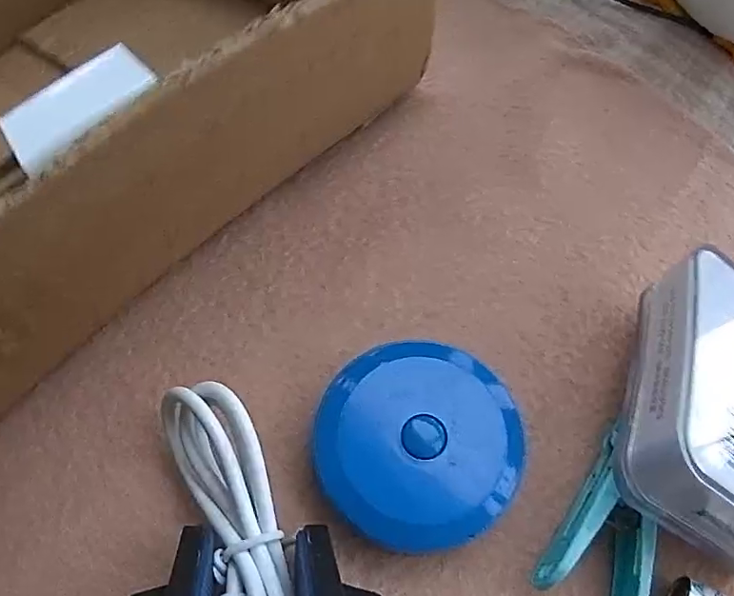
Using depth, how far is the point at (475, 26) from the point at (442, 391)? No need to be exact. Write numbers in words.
Eighteen centimetres
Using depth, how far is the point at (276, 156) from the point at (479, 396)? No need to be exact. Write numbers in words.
Eight centimetres
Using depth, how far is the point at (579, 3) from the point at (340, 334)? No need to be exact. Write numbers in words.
Twenty-three centimetres
